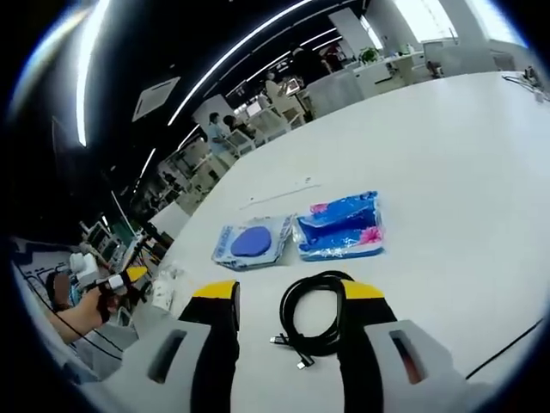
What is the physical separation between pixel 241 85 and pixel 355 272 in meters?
3.774

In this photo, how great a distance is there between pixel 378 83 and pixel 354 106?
4555 mm

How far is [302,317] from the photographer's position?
19.6 centimetres

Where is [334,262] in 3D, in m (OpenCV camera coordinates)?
(0.071, 0.085, 0.237)

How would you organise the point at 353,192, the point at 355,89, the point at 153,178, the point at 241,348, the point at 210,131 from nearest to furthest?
the point at 241,348 < the point at 353,192 < the point at 355,89 < the point at 210,131 < the point at 153,178

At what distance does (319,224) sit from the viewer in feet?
0.893

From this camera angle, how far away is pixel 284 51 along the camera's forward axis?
414.9 cm

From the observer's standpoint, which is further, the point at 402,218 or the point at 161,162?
the point at 161,162

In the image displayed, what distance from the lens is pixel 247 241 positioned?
375 millimetres

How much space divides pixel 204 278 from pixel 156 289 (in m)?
0.163

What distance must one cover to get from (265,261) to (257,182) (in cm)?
39.0

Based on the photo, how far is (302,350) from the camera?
0.491 feet

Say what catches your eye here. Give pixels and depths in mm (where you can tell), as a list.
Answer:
- tissue pack [341, 225]: 255 mm
- tabletop [447, 172]
- cable [314, 323]
- blue disc [252, 243]: 361 mm

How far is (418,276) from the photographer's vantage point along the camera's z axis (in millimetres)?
148

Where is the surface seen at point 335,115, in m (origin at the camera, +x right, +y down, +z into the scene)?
(0.243, -0.401, 0.757)

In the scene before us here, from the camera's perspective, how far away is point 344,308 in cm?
7.5

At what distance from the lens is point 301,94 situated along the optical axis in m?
3.030

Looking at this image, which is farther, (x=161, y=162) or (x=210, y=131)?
(x=161, y=162)
